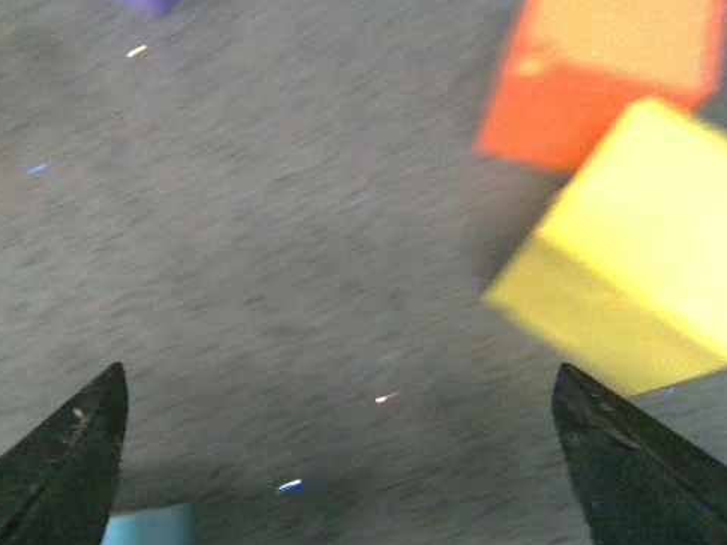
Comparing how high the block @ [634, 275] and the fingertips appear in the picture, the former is higher.
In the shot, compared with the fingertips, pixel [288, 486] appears lower.
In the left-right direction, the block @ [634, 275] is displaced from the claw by 8.6 cm to the right.
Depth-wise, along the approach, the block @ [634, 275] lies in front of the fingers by 5.7 cm.
